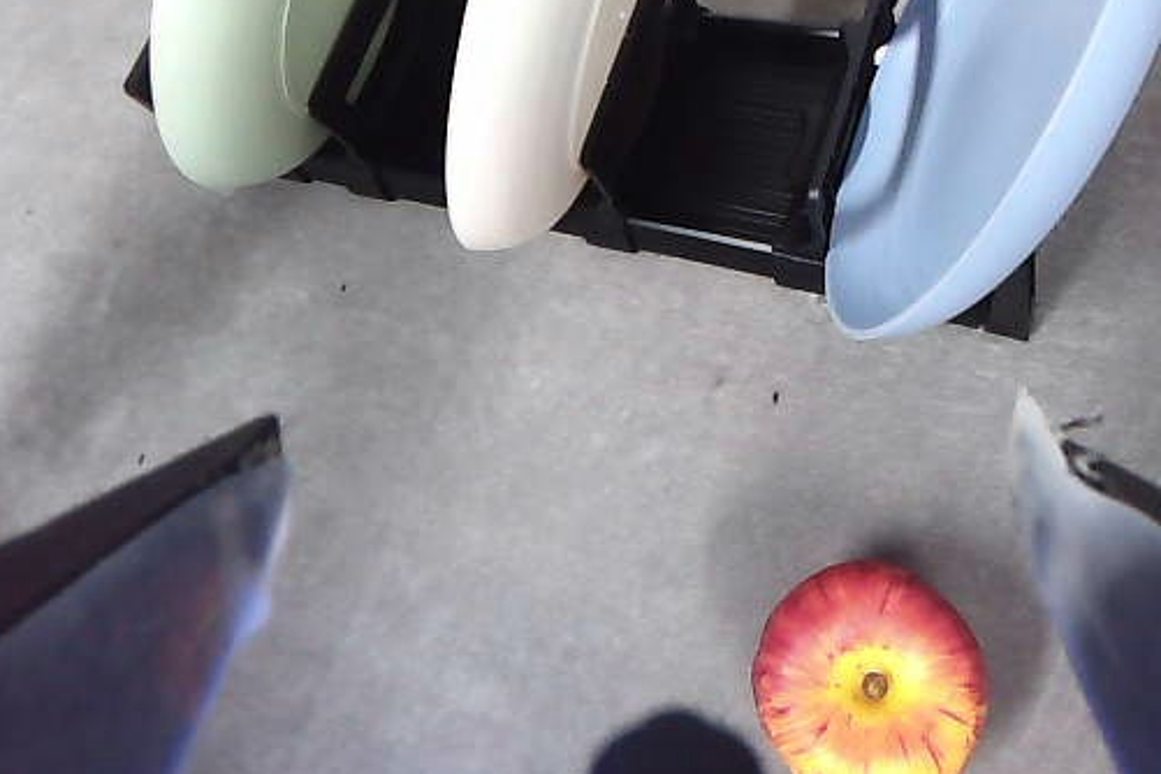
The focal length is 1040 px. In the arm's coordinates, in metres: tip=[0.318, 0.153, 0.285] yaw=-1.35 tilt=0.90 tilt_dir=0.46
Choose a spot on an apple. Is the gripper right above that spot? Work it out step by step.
Apple: pixel (870, 687)
Where the gripper would land: (848, 652)
Error right in the image: about 0.005 m
Error up in the image: about -0.009 m
Image right, in the arm's axes = (cos(yaw), sin(yaw)) = (cos(-1.35), sin(-1.35)) = (0.219, -0.976)
Image up, in the arm's axes = (-sin(yaw), cos(yaw)) = (0.976, 0.219)
Move = error right * image right + error up * image up = 0.005 * (0.219, -0.976) + (-0.009) * (0.976, 0.219) = (-0.008, -0.007) m
Target = tip + move = (0.318, 0.153) + (-0.008, -0.007) = (0.310, 0.146) m
Length of the move = sqrt((-0.008)^2 + (-0.007)^2) = 0.011 m
Lined up (within 0.02 m)? 0.011 < 0.02, so yes
